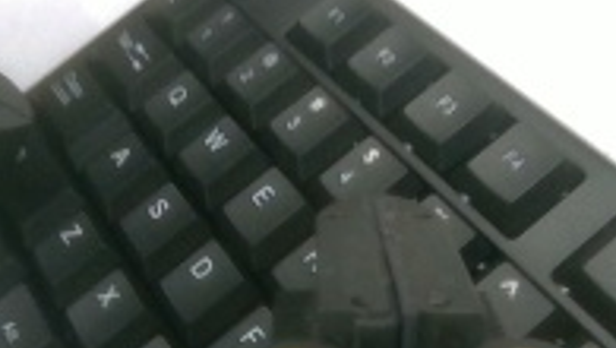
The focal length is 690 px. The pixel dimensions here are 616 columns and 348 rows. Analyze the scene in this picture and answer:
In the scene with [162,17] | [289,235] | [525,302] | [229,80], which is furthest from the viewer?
[162,17]

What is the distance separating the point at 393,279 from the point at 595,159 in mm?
66

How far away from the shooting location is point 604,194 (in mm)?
125

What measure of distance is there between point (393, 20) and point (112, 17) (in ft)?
0.33

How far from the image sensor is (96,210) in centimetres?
15.7

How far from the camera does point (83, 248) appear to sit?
0.486 ft

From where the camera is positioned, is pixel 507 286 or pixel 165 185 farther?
pixel 165 185

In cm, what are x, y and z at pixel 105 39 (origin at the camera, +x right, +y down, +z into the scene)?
(-5.3, -3.5, 18.4)

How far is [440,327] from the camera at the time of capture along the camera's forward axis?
7.3cm

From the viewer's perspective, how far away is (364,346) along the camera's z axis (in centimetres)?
7.3

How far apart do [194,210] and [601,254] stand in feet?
0.26

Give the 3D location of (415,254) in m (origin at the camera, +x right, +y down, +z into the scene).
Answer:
(0.014, 0.010, 0.086)

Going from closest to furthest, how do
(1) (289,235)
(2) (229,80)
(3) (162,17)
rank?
(1) (289,235) → (2) (229,80) → (3) (162,17)

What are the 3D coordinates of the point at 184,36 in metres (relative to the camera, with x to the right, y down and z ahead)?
(-0.031, -0.034, 0.174)

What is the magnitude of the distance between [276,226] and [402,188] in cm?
2.6

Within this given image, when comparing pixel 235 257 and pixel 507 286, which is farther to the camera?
pixel 235 257

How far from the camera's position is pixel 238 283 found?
0.13m

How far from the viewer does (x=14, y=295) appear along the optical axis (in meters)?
0.15

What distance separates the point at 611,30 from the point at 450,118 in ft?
0.19

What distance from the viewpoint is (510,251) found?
12.3 cm

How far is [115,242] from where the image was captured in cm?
15.0

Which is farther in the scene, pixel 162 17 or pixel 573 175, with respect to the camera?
pixel 162 17
